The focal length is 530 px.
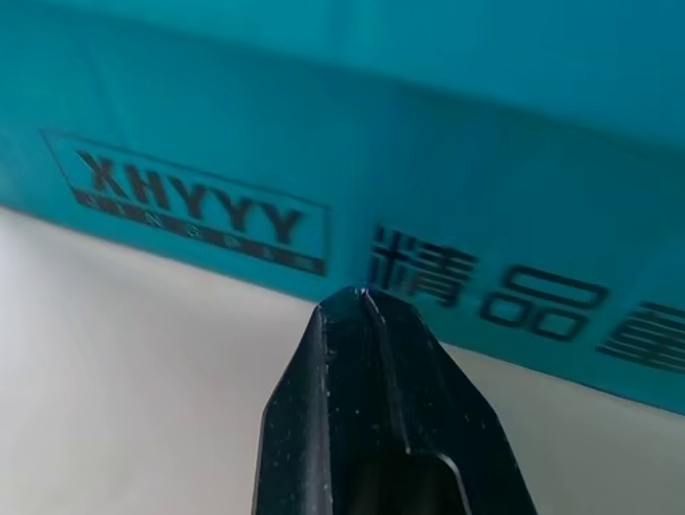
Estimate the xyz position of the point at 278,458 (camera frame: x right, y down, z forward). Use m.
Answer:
(-0.008, 0.024, 0.060)

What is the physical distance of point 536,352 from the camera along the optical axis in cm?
10.4

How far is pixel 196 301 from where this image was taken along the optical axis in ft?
0.395

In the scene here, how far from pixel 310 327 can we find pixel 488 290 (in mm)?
33

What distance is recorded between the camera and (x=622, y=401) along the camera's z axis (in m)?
0.109

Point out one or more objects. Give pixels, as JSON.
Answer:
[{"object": "table", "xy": [90, 400]}]

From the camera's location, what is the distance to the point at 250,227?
0.103 meters

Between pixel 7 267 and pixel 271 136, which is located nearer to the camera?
pixel 271 136

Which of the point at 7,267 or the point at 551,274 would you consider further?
the point at 7,267

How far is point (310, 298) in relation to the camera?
116mm

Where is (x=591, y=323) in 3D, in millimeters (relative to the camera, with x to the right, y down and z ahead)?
(43, 12, 92)

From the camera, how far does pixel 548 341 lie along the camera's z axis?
0.327 feet

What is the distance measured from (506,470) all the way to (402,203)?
0.041 meters

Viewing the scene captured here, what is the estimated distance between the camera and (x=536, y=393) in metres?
0.107

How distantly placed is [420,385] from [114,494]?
0.066 meters

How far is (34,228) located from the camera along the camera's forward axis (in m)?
0.132

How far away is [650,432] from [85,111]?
123 millimetres

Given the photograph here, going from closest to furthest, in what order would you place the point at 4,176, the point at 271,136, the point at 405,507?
the point at 405,507
the point at 271,136
the point at 4,176
